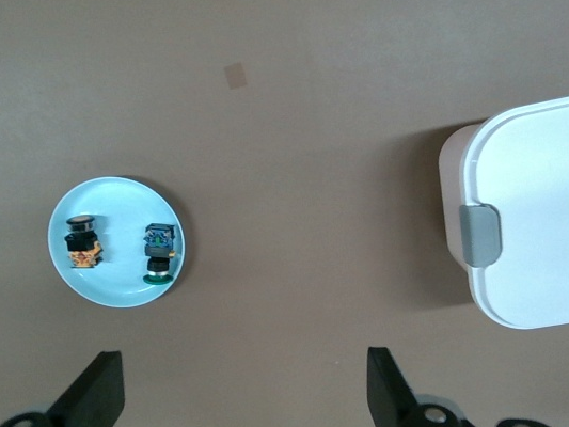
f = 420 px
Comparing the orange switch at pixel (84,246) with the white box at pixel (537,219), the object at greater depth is the orange switch.
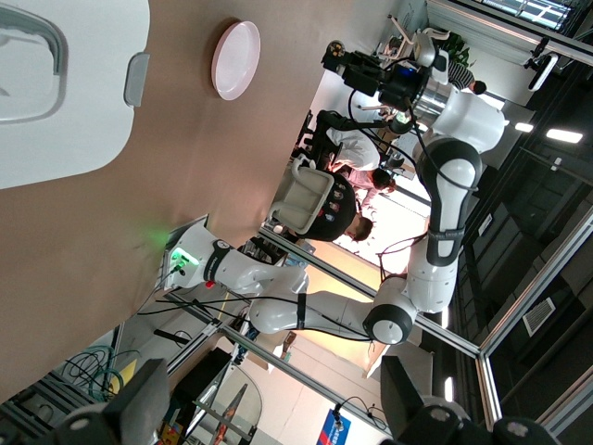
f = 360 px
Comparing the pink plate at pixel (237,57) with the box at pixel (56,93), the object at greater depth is the pink plate.
